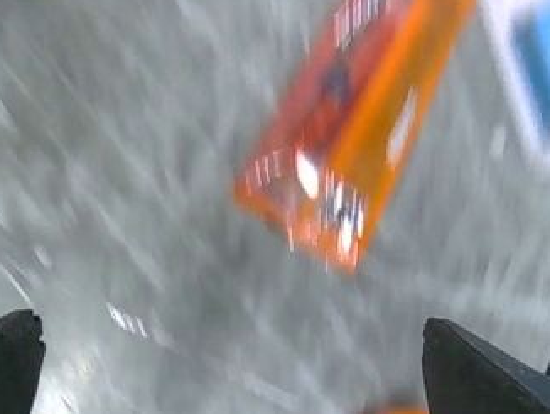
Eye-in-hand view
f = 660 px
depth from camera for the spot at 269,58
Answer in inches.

about 14.0 inches

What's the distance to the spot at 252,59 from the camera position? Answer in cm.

about 35.4 centimeters

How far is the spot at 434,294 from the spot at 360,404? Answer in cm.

about 6.8 centimeters

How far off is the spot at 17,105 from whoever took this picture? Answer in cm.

about 33.2 centimeters

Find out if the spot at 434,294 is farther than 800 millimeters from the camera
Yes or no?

no

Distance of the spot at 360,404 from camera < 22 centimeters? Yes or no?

no

